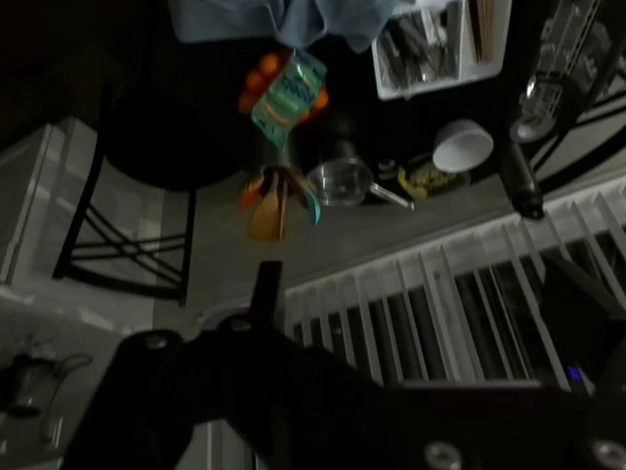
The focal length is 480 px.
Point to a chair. 128,242
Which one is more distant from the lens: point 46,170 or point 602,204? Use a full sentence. Ranking point 46,170 and point 602,204 by depth, the farther comes out as point 46,170.
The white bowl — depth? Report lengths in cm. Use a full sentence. The image puts the white bowl at a depth of 123cm.
